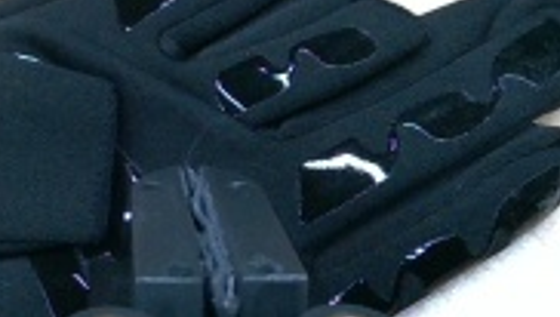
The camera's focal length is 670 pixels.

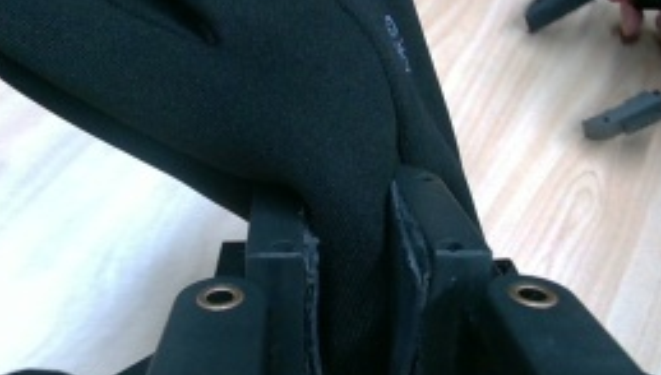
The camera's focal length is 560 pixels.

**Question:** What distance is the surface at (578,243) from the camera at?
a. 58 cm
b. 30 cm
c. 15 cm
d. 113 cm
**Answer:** b

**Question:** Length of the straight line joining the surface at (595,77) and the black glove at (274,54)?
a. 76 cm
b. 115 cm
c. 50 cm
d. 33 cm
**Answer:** d

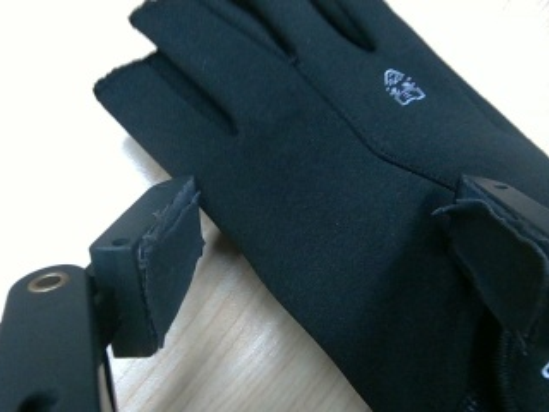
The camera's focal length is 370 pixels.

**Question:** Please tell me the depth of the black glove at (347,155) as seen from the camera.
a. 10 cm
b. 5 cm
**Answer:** a

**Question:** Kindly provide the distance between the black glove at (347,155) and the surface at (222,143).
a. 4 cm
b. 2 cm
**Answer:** a

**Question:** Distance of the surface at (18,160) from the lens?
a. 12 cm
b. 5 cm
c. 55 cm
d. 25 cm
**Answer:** a

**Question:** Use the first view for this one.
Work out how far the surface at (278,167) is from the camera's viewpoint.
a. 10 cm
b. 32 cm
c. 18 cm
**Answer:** a

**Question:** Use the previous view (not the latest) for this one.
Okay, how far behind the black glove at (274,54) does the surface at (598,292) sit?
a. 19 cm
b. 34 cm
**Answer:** a

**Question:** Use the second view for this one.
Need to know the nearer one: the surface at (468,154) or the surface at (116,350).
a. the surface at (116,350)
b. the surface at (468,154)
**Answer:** a

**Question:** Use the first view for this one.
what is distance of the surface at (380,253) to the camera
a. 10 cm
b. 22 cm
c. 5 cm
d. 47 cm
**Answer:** a

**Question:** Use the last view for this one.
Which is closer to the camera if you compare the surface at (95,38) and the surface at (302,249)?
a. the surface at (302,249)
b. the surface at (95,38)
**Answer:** a

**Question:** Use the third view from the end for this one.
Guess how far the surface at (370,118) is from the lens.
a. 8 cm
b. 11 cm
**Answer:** b

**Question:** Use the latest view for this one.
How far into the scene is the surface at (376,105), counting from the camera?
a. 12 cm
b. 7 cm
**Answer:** a

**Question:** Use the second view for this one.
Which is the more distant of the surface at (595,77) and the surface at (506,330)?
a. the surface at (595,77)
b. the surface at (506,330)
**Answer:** a

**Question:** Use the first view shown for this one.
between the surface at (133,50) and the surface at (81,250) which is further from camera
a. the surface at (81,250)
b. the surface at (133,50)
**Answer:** b

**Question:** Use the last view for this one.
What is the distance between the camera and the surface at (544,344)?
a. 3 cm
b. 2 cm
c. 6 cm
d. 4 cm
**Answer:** c

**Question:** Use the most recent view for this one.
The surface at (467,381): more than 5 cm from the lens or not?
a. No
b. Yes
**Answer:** b

